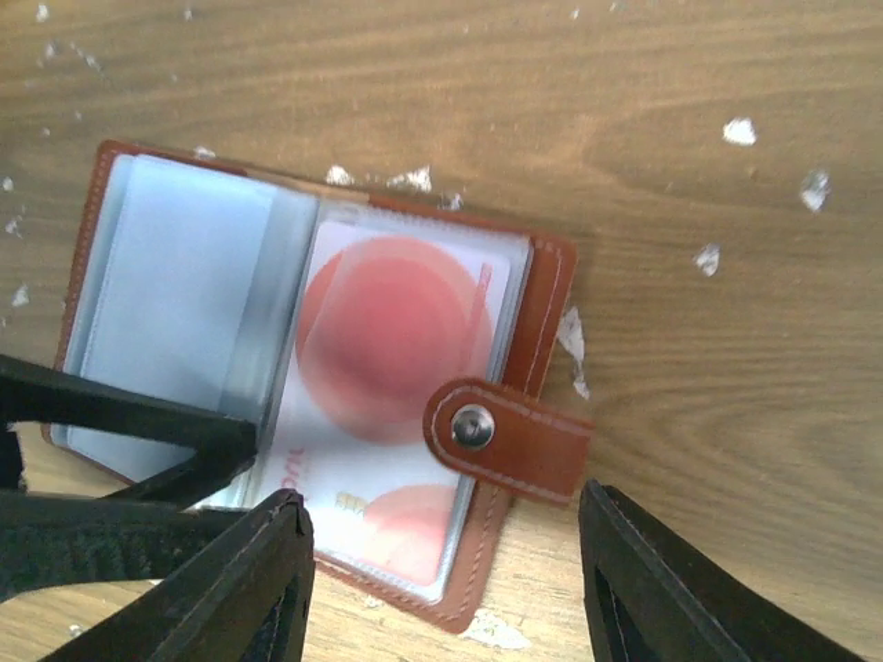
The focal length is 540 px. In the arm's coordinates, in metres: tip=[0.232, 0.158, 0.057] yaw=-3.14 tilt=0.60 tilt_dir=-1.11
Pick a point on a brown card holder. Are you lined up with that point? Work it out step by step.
Brown card holder: at (489, 430)
Where the gripper would land, going straight down: (481, 487)
Gap right in the picture ~ 0.002 m
Gap up in the picture ~ 0.013 m
Picture right, in the arm's axes = (cos(yaw), sin(yaw)) = (cos(-3.14), sin(-3.14)) = (-1.000, -0.002)
Picture up, in the arm's axes = (-sin(yaw), cos(yaw)) = (0.002, -1.000)
Move = gap right * picture right + gap up * picture up = 0.002 * (-1.000, -0.002) + 0.013 * (0.002, -1.000) = (-0.002, -0.013) m
Goal = tip + move = (0.232, 0.158) + (-0.002, -0.013) = (0.230, 0.145) m
Distance to move = sqrt((-0.002)**2 + (-0.013)**2) = 0.013 m
Lined up (within 0.02 m)? 0.013 < 0.02, so yes
